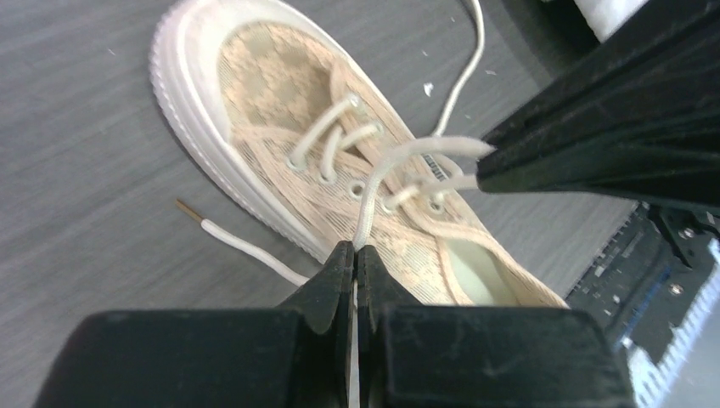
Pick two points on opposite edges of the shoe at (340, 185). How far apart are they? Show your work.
Actual span ≈ 8.4 cm
Edge pixels: (289, 238), (402, 123)
Apparent span = √((402 − 289)² + (238 − 123)²) = 161 px
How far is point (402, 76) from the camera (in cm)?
25.5
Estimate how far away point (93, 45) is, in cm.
18.4
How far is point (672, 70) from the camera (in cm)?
6.6
